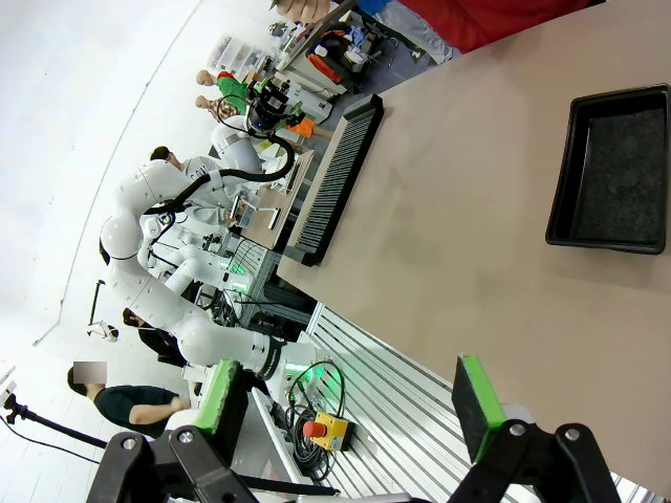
[request] Distance of pixel x=610, y=181 from the lens? A rough figure will do.
[reply] 316 mm.
[request] Pixel x=368, y=148 and pixel x=304, y=297: distance? A rough figure will do.
[reply] 1484 mm.
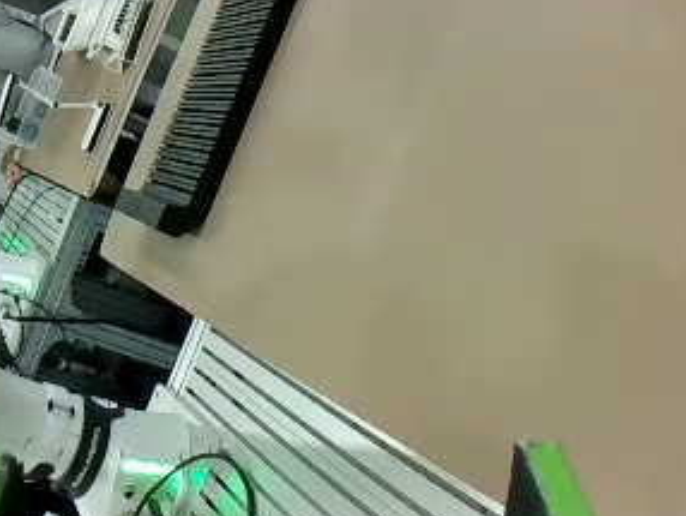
[request] Distance of pixel x=274, y=56 from the lens? A rough figure will do.
[reply] 922 mm.
[request] Pixel x=265, y=334 and pixel x=46, y=310: distance? A rough figure will do.
[reply] 1437 mm.
